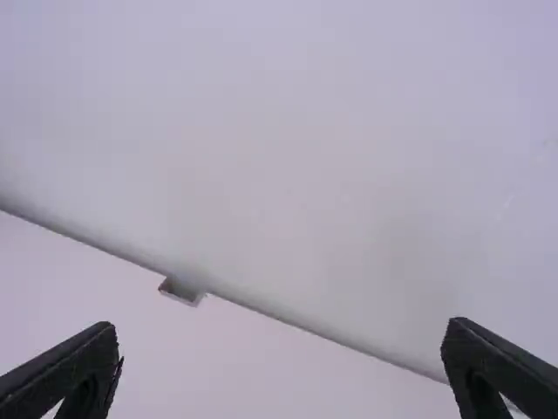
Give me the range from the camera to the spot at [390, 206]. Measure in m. 0.376 meters
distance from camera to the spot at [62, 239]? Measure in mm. 542 millimeters
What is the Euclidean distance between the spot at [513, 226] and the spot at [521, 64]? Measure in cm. 15.7 centimeters
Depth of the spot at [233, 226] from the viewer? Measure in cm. 46.2 centimeters
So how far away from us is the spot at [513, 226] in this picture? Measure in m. 0.346 meters
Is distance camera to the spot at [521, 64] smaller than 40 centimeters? yes
